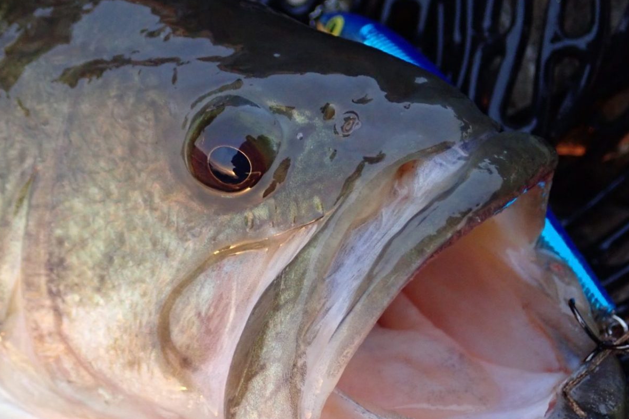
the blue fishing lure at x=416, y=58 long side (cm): 10.5
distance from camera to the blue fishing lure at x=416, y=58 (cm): 29.0
